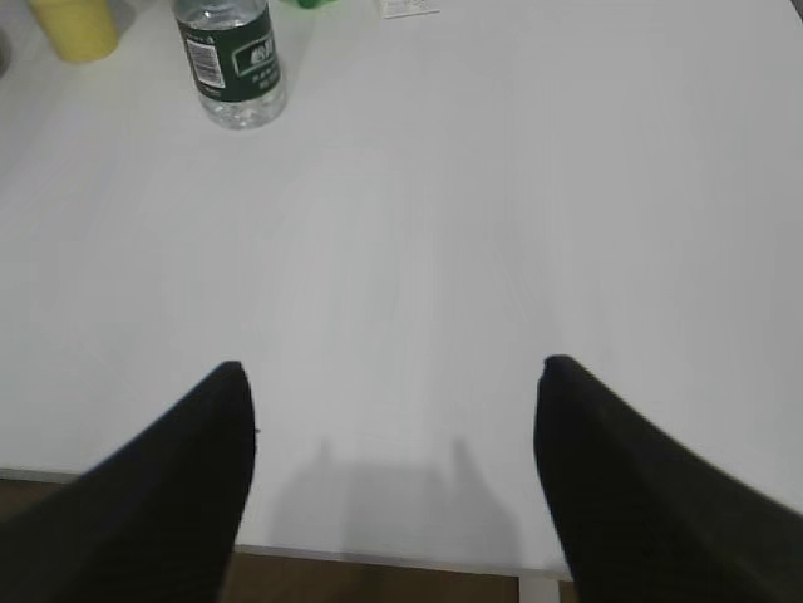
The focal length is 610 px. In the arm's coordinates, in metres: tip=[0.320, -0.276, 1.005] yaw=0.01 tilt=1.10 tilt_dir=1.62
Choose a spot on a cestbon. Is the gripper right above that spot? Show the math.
Cestbon: pixel (231, 62)
Where the gripper would land: (423, 598)
Gap right in the picture ≈ -0.106 m
Gap up in the picture ≈ 0.292 m
Picture right, in the arm's axes = (cos(yaw), sin(yaw)) = (cos(0.01), sin(0.01)) = (1.000, 0.010)
Picture up, in the arm's axes = (-sin(yaw), cos(yaw)) = (-0.010, 1.000)
Move = gap right × picture right + gap up × picture up = -0.106 × (1.000, 0.010) + 0.292 × (-0.010, 1.000) = (-0.109, 0.291) m
Goal = tip + move = (0.320, -0.276) + (-0.109, 0.291) = (0.211, 0.015) m
Length of the move = √((-0.109)² + 0.291²) = 0.311 m
Lined up (within 0.02 m)? 0.311 ≥ 0.02, so no
